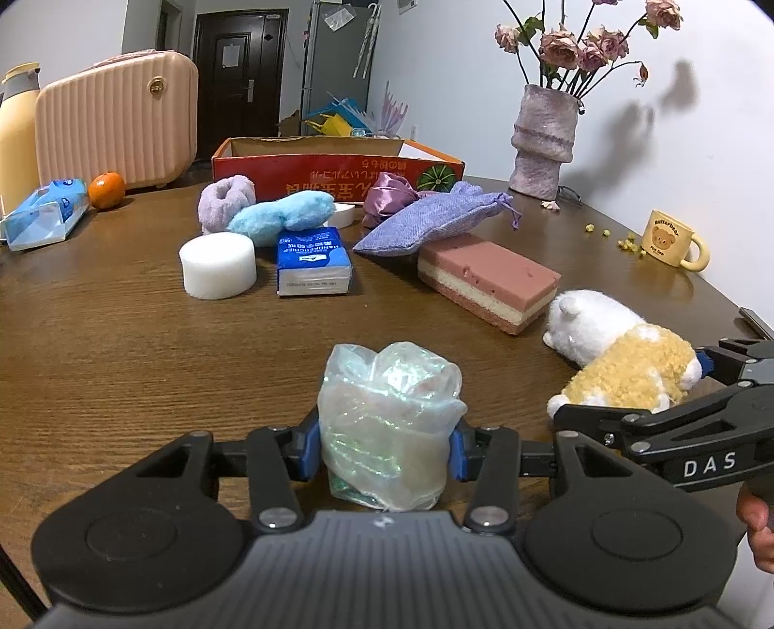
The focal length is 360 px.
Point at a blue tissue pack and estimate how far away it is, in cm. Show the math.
Location: (313, 261)
Edges: (276, 263), (349, 260)
Size in the image = √((349 - 276)² + (263 - 260)²) = 73 px
Actual size ≈ 5.2 cm
Depth = focal length × actual size / size in the image = 360 × 5.2 / 73 = 25.6 cm
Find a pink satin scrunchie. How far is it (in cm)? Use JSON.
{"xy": [391, 193], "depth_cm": 35.6}
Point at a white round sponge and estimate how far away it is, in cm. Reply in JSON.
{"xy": [218, 262], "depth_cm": 23.3}
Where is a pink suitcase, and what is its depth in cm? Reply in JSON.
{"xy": [125, 116], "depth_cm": 38.6}
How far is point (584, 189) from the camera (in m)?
0.782
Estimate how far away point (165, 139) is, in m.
0.438
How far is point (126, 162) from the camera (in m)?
0.431
